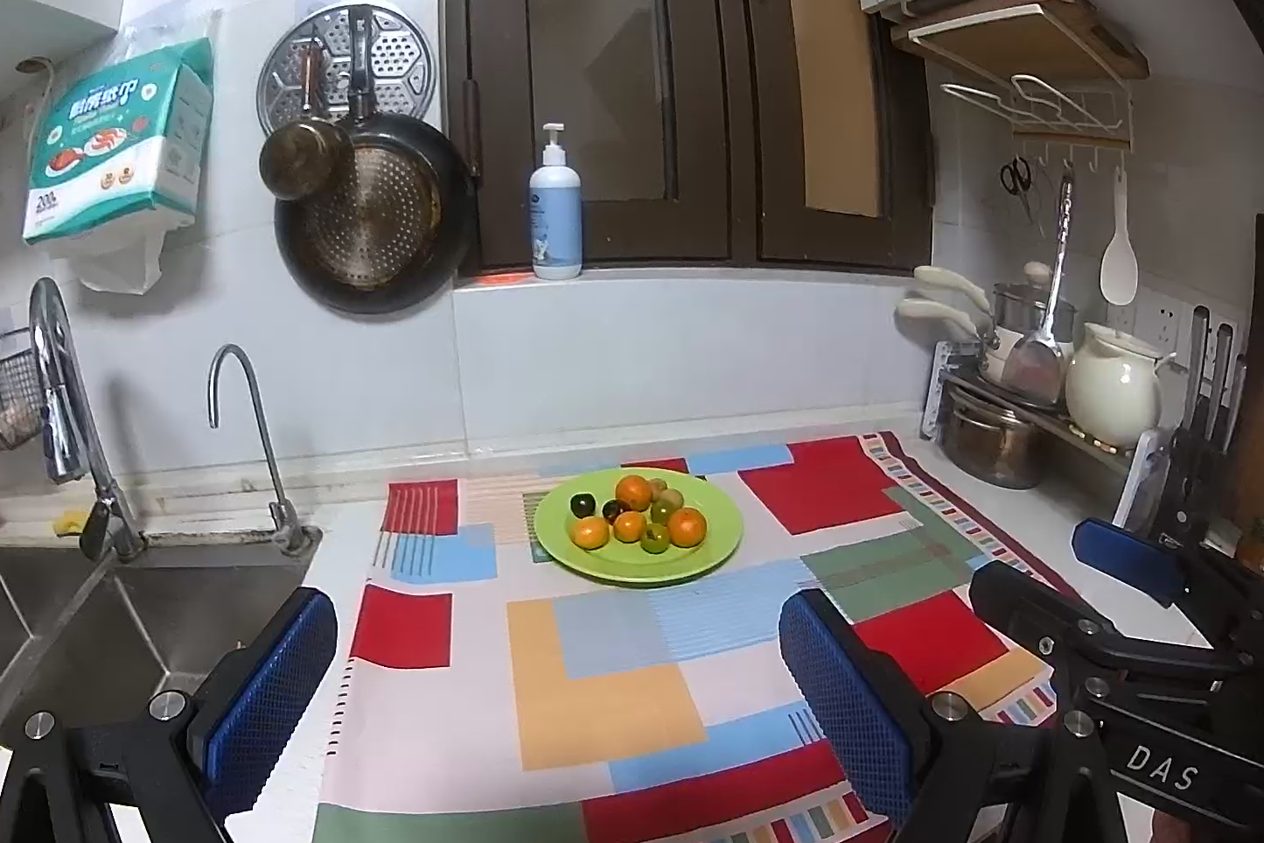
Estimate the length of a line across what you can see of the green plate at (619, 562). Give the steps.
Physical size ≈ 22.0 cm
Edge pixels: (534, 526), (742, 526)
Size in the image = 742 - 534 = 208 px
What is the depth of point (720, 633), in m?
0.420
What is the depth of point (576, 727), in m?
0.342
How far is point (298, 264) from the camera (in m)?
0.524
